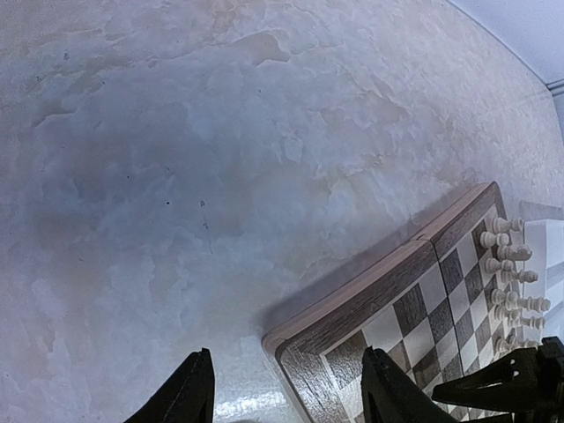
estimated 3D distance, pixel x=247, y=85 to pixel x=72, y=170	12.3cm
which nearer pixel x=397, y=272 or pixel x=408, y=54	pixel x=397, y=272
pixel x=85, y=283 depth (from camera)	14.5cm
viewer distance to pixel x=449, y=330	22.5cm
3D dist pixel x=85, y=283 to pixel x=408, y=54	33.6cm
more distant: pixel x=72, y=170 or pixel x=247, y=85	pixel x=247, y=85
